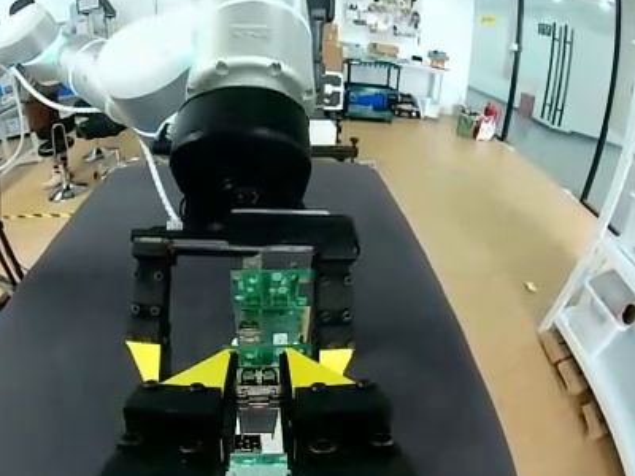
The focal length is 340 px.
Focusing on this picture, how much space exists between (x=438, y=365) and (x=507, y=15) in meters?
4.51

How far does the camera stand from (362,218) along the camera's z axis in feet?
2.05

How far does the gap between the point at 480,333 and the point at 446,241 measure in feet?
2.18

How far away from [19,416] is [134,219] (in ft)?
1.40

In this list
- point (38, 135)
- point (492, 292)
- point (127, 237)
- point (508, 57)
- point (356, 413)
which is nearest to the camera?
point (356, 413)

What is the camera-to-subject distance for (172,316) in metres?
0.40

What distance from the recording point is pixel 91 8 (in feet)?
8.39

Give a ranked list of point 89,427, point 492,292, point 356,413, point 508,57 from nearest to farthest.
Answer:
point 356,413, point 89,427, point 492,292, point 508,57

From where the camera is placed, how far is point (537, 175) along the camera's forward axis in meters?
2.85

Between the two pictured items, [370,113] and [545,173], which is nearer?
[545,173]

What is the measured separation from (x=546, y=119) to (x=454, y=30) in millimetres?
1672

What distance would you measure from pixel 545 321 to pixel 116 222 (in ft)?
5.59

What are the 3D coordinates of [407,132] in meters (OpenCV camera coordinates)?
(0.996, -1.131, 3.439)

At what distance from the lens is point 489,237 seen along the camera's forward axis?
192.0cm

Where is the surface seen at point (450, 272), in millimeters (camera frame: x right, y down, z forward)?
(688, 175, 1635)

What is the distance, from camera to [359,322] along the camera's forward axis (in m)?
0.42

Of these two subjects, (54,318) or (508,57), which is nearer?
(54,318)

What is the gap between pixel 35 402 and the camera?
0.831ft

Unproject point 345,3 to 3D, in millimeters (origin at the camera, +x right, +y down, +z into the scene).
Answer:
(422, -2730, 3239)

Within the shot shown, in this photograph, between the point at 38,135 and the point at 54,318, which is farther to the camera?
the point at 38,135

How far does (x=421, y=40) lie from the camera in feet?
11.85

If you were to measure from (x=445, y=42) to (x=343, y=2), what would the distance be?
144.1 centimetres

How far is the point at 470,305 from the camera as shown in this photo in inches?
57.16
